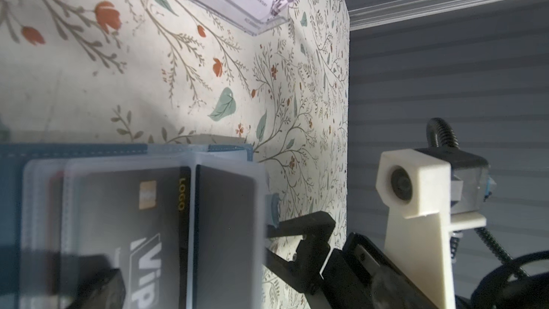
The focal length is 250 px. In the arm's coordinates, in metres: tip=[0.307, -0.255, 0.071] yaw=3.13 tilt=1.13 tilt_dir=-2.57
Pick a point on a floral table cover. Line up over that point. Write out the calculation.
Floral table cover: pixel (44, 46)
Where the gripper would land: (158, 259)
Gap right in the picture: about -0.043 m
Gap up in the picture: about 0.082 m
Picture right, in the arm's axes = (cos(yaw), sin(yaw)) = (cos(3.13), sin(3.13)) = (-1.000, 0.012)
Picture up, in the arm's axes = (-sin(yaw), cos(yaw)) = (-0.012, -1.000)
Move = gap right * picture right + gap up * picture up = -0.043 * (-1.000, 0.012) + 0.082 * (-0.012, -1.000) = (0.042, -0.083) m
Target = tip + move = (0.307, -0.255) + (0.042, -0.083) = (0.349, -0.338) m
Length of the move = sqrt(0.042^2 + (-0.083)^2) = 0.093 m
Lined up before moving (within 0.02 m)? 0.093 >= 0.02, so no
